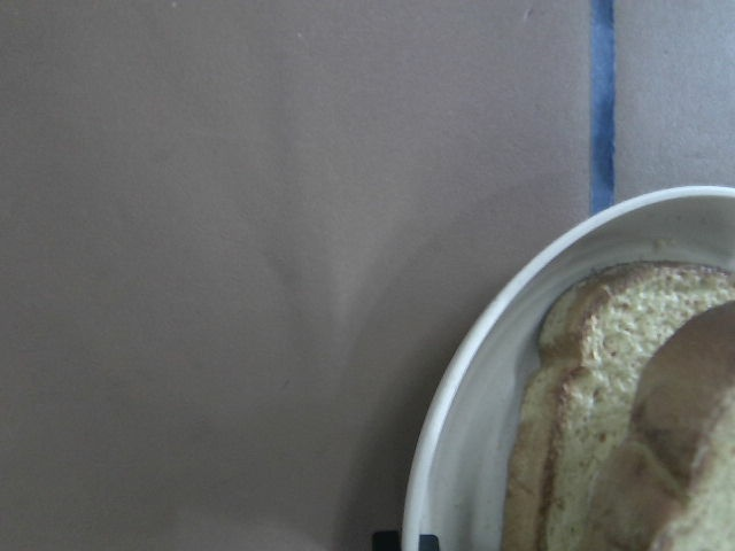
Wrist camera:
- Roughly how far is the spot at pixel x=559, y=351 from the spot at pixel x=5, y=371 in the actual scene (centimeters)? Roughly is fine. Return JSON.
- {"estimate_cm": 14}
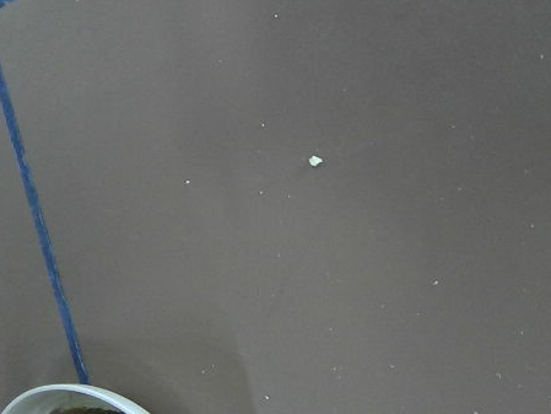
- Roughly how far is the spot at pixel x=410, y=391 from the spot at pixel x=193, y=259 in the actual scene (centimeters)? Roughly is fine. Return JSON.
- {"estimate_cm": 14}
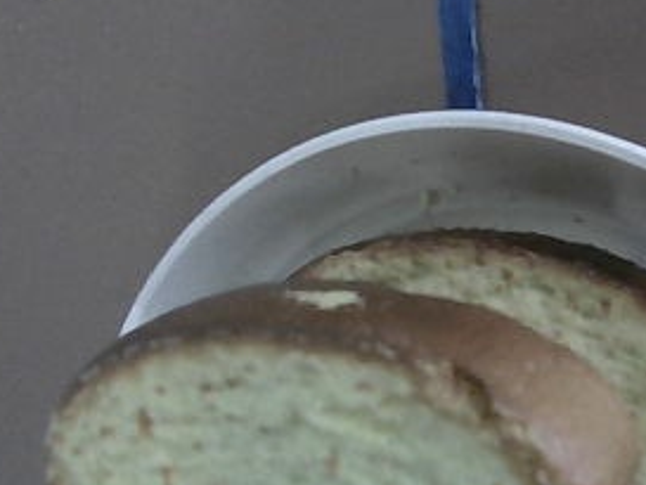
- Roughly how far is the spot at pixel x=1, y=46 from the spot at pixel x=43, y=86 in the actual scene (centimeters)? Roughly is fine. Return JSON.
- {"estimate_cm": 2}
